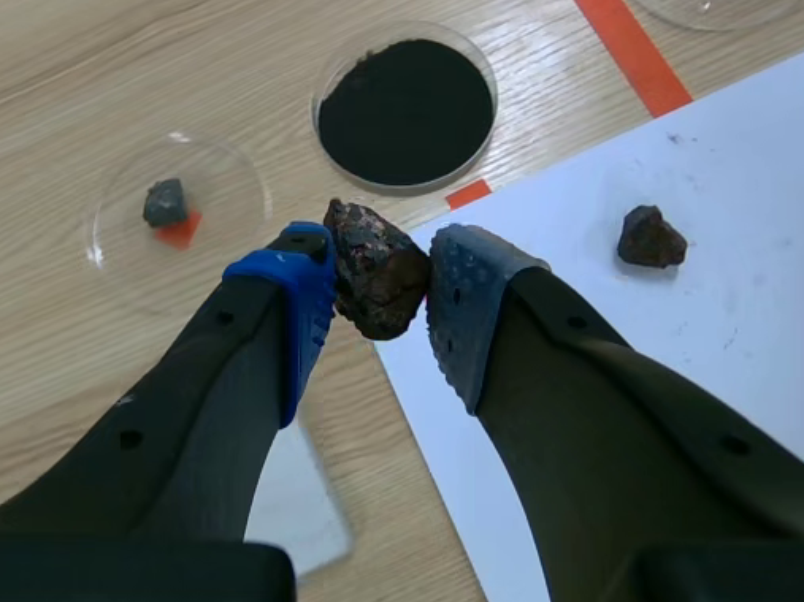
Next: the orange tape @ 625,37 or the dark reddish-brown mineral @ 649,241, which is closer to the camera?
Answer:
the dark reddish-brown mineral
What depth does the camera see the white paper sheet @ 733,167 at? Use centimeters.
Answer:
roughly 27.2 centimeters
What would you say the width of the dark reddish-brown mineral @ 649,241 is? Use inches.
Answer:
roughly 1.0 inches
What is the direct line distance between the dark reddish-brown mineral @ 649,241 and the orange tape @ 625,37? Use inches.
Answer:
roughly 4.3 inches
